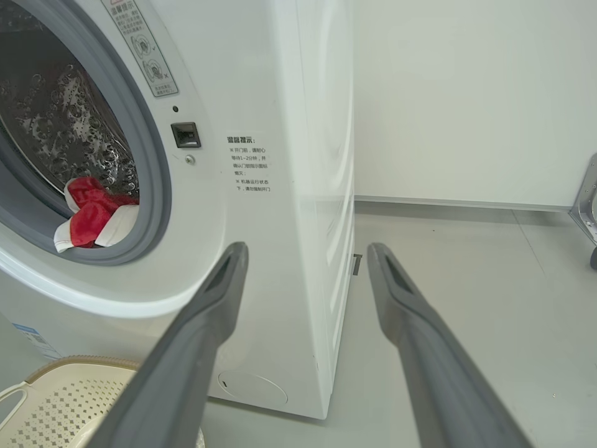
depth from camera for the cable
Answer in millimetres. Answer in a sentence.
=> There isn't a cable in this view.
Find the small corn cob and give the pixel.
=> This image doesn't seem to have a small corn cob in it.
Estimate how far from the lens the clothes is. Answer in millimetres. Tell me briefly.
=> Roughly 415mm from the viewpoint.
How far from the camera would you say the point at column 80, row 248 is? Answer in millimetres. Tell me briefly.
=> Around 382mm.
